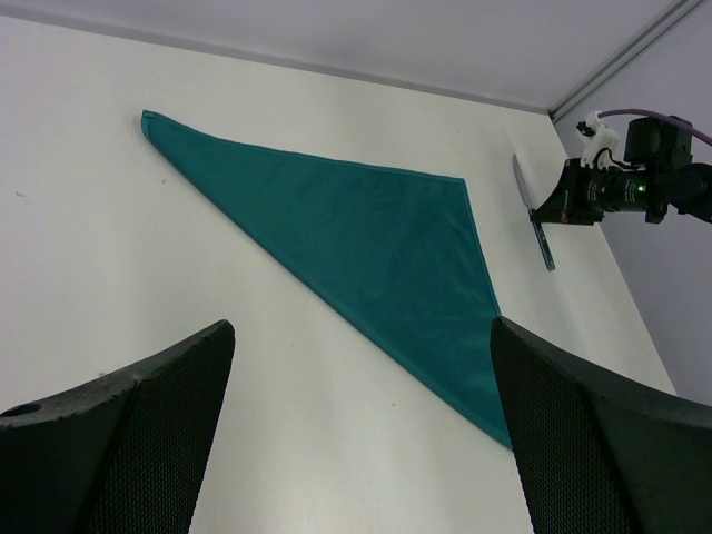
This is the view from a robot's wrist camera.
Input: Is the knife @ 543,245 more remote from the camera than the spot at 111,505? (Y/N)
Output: Y
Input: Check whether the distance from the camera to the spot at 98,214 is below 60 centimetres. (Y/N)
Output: Y
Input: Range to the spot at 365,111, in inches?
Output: Around 26.5 inches.
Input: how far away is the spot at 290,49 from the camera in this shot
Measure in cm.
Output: 64.5 centimetres.
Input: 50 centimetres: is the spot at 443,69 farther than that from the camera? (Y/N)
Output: Y
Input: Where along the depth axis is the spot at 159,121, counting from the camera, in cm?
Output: That's 49.9 centimetres.
